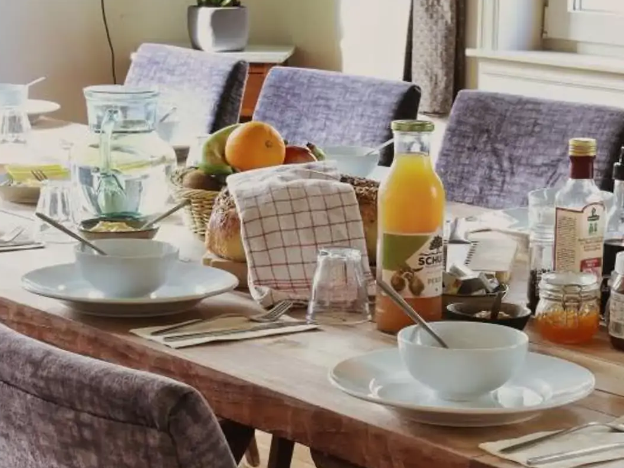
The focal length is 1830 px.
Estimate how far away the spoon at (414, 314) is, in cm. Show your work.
Opposite edges: (376, 279), (446, 348)
True size parallel to the image plane ≈ 9.5 cm
Size in pixels = √((446 − 376)² + (348 − 279)²) = 98 px
Distance from the camera = focal length × true size ÷ size in pixels = 1830 × 9.5 ÷ 98 = 177.4 cm
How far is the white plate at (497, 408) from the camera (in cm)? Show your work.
Opposite edges: (331, 383), (594, 389)
True size parallel to the image plane ≈ 25.4 cm
Size in pixels = √((594 − 331)² + (389 − 383)²) = 263 px
Distance from the camera = focal length × true size ÷ size in pixels = 1830 × 25.4 ÷ 263 = 176.7 cm
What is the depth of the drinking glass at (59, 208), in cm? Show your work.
Opposite edges: (62, 179), (62, 229)
True size parallel to the image plane ≈ 7.2 cm
Size in pixels = 229 − 179 = 50 px
Distance from the camera = focal length × true size ÷ size in pixels = 1830 × 7.2 ÷ 50 = 263.5 cm
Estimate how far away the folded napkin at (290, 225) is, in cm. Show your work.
Opposite edges: (240, 233), (365, 233)
True size parallel to the image plane ≈ 15.4 cm
Size in pixels = 365 − 240 = 125 px
Distance from the camera = focal length × true size ÷ size in pixels = 1830 × 15.4 ÷ 125 = 225.5 cm
